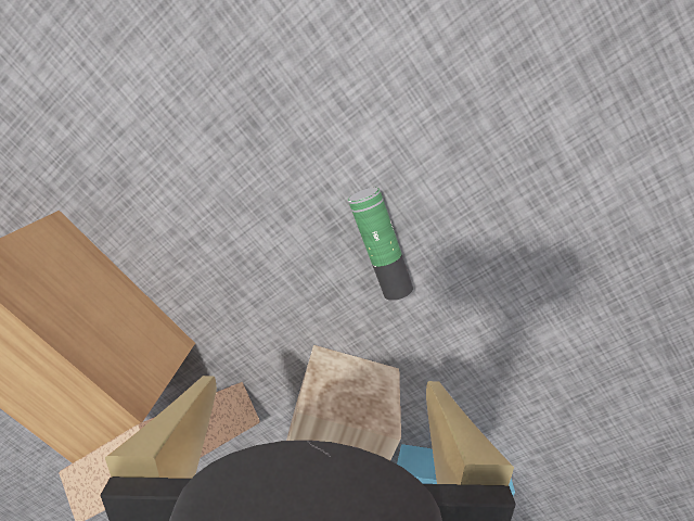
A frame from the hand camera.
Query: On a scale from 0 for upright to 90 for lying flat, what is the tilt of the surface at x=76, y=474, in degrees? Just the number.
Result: 59
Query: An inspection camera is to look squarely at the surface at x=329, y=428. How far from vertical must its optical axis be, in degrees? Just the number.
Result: 0
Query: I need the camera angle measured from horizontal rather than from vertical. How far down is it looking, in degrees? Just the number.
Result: 64
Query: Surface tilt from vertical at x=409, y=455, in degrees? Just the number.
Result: 0
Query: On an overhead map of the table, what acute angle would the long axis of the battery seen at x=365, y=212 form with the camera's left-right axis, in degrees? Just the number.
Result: 70
